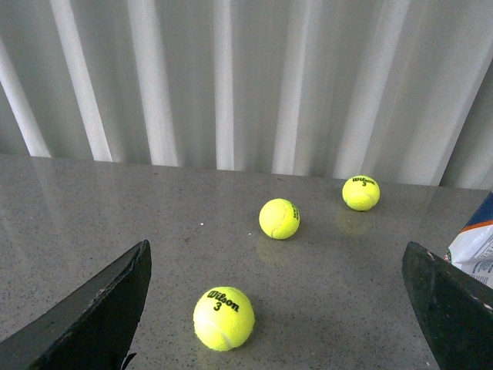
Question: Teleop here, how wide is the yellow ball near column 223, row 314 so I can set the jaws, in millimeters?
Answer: 66 millimeters

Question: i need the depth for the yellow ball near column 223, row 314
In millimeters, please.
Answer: 322 millimeters

